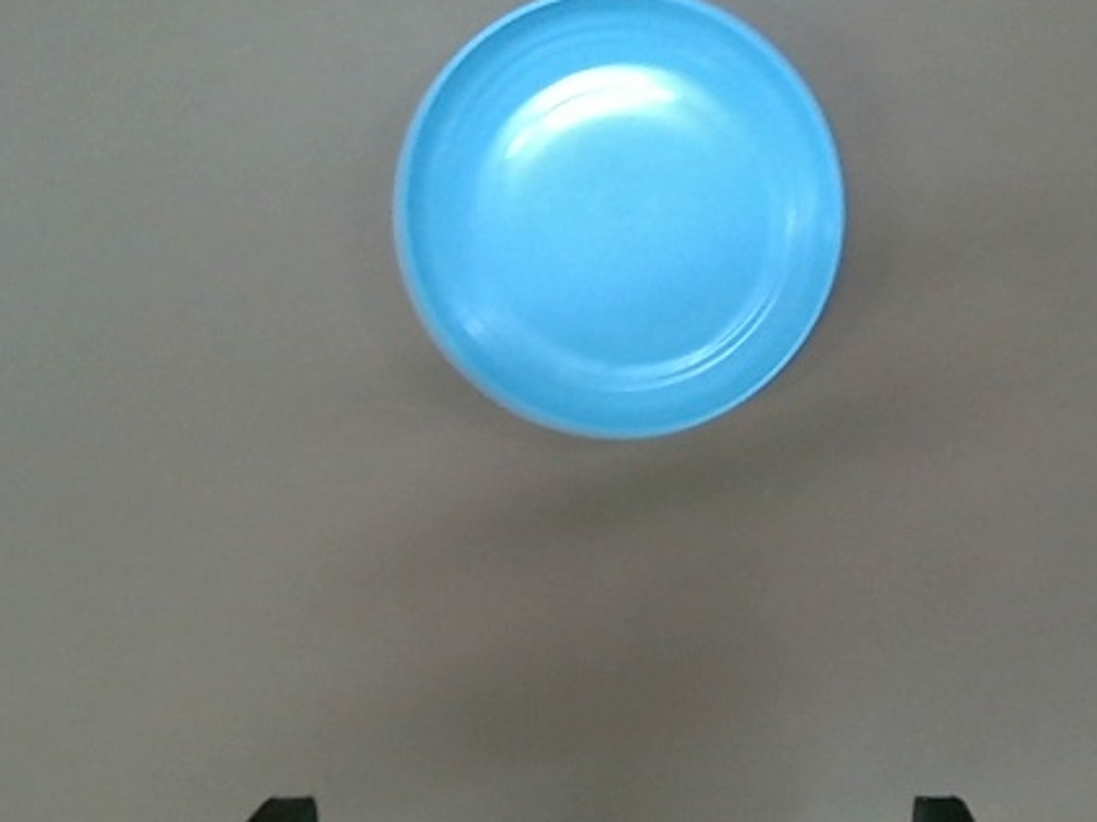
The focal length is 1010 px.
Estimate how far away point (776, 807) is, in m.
0.580
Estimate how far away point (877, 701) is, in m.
0.561
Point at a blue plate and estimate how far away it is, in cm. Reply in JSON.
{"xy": [618, 169], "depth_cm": 45.6}
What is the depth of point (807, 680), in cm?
55.4
